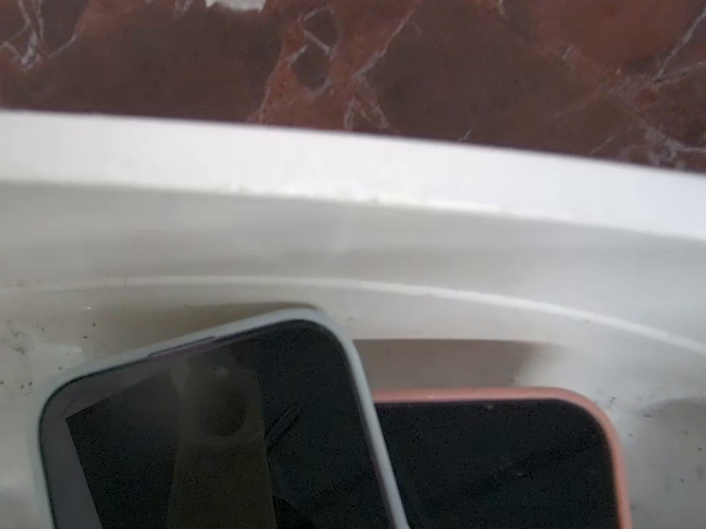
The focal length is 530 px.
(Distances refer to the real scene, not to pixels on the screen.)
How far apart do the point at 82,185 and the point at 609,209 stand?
71 millimetres

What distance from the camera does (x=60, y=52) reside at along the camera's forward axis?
0.450ft

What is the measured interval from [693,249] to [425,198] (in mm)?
41

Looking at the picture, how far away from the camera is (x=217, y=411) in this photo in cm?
10.7

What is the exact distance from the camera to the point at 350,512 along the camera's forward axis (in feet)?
0.362

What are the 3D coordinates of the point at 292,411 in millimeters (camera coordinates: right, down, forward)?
(-13, 30, 112)

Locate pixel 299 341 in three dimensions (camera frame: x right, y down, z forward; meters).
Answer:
(-0.012, 0.016, 0.115)

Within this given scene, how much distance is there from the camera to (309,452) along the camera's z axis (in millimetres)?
111

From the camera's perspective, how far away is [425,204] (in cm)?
7.7

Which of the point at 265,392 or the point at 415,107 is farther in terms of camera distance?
the point at 415,107

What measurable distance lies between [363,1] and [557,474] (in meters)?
0.129

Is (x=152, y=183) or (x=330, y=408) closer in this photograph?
(x=152, y=183)

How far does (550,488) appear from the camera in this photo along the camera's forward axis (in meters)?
0.129

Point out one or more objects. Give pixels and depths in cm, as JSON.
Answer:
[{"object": "pink-cased phone", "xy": [515, 489], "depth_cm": 12.7}, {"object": "pale-blue-cased phone", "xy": [238, 505], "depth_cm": 10.5}]

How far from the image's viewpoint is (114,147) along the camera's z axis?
6.4 centimetres

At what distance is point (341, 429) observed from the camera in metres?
0.113

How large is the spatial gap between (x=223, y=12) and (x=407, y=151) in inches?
4.10

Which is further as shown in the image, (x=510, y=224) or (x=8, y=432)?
(x=8, y=432)
